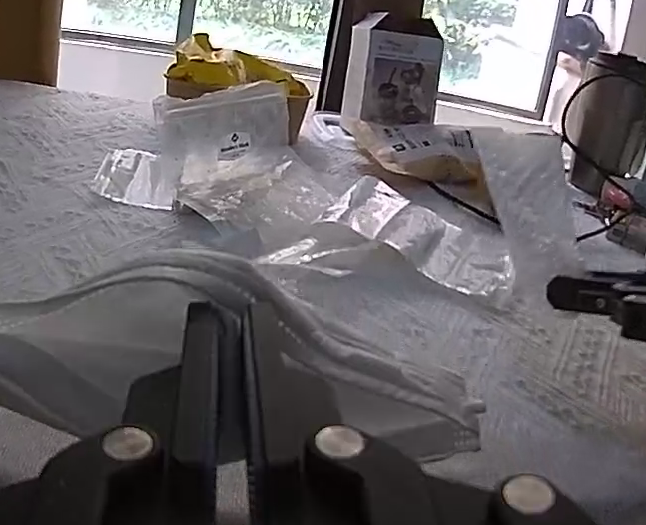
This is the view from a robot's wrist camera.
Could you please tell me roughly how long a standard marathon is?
A standard marathon is about 42.2 kilometres long.
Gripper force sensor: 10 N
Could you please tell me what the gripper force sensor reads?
The gripper force sensor reads 10 N.
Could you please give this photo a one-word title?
Tabletop
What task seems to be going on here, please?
A gripper seems to be handling a piece of pale, stitched fabric on a table.
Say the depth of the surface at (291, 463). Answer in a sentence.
The depth is 82 millimetres.
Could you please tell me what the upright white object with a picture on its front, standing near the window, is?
A cardboard box
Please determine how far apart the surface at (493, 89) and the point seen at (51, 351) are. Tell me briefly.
~2650 millimetres
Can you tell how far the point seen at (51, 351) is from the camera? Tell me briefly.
About 146 millimetres.
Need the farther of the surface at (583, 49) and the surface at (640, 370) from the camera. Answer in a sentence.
The farther one is the surface at (583, 49).
